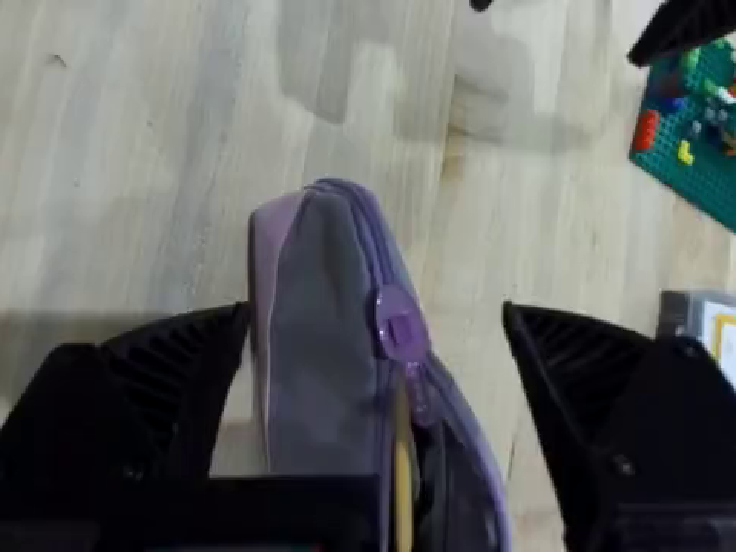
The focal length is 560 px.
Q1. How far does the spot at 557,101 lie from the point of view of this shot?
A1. 41.5 centimeters

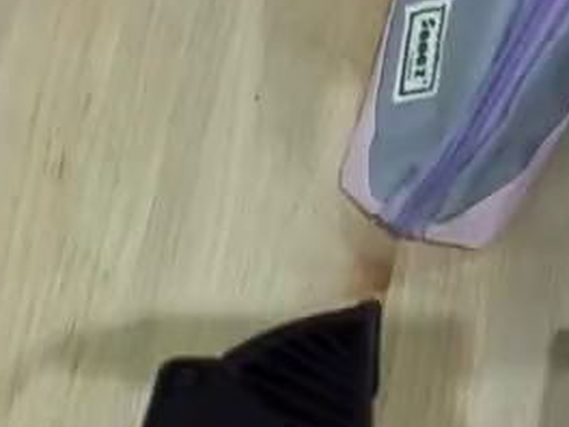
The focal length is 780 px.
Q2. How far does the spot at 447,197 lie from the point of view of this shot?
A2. 28.9 centimeters

